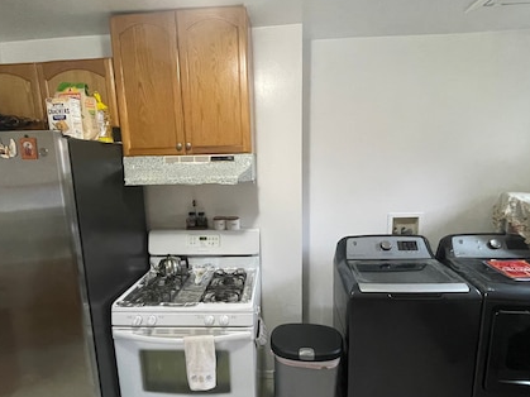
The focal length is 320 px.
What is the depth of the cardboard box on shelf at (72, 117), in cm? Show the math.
Endpoints: (47, 114), (97, 114)
Physical span ≈ 25.9 cm
Span in pixels = 97 - 47 = 50 px
Depth = focal length * physical span / span in pixels = 320 * 25.9 / 50 = 165.8 cm
